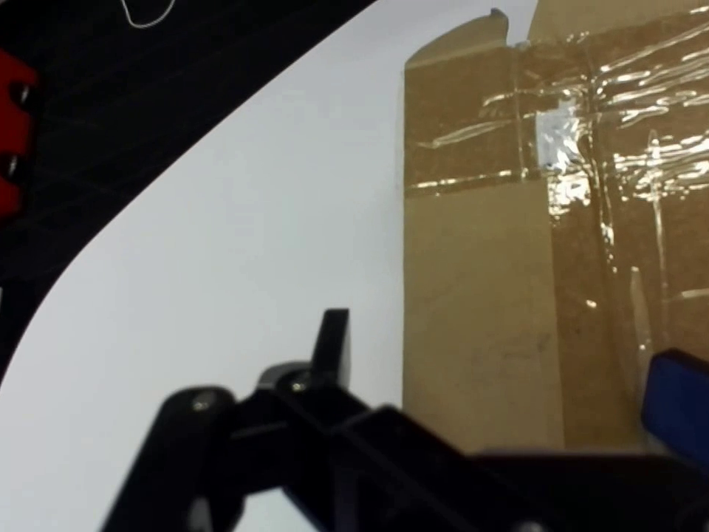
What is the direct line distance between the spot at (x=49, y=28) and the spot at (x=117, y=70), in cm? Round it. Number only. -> 46
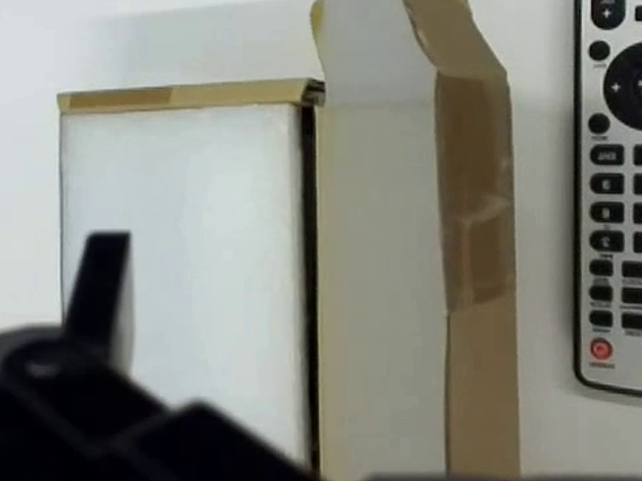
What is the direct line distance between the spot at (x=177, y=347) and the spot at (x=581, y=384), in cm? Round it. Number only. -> 15
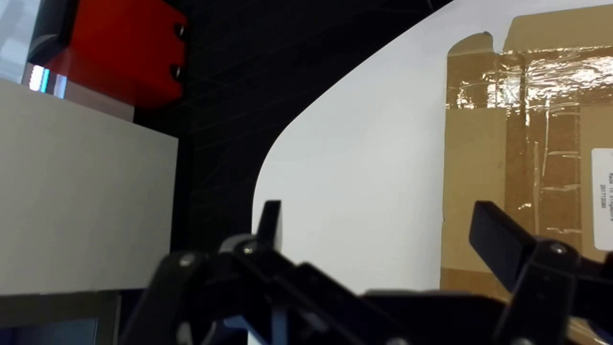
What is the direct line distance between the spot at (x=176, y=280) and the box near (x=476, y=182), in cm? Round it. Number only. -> 29
